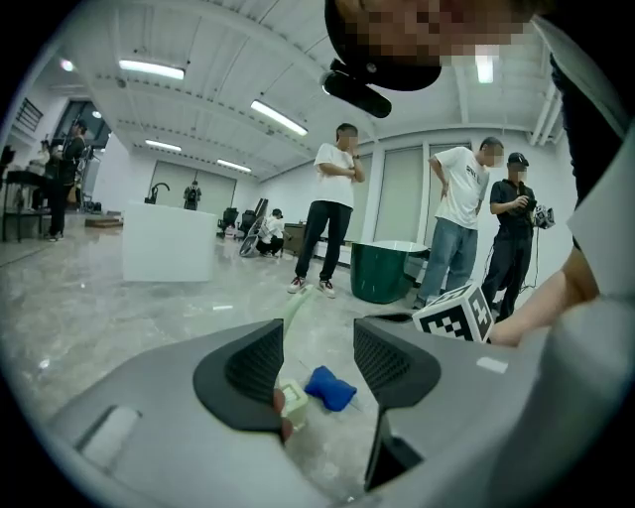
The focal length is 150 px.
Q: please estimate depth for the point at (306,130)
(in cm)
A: 237.5
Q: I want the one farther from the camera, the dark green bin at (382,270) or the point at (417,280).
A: point at (417,280)
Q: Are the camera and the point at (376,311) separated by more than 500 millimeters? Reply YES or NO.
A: YES.
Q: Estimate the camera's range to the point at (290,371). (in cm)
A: 45.9
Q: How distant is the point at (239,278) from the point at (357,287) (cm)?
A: 112.5
